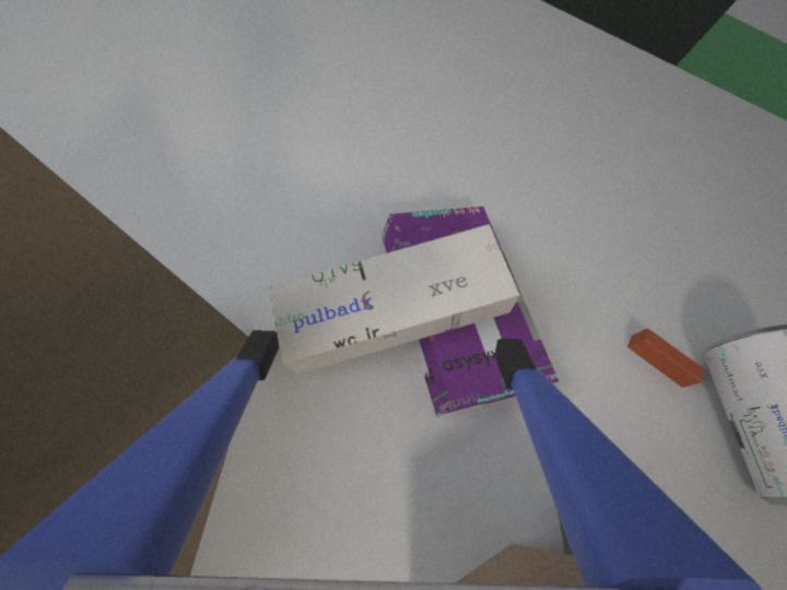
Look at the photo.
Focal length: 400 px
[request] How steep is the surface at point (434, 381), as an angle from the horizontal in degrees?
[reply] Around 90 deg
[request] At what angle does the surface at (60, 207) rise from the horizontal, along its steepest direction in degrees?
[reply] Around 67 deg
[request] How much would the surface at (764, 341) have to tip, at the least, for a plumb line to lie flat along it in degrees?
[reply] Around 34 deg
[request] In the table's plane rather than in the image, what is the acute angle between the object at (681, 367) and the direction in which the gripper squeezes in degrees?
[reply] Around 34 deg
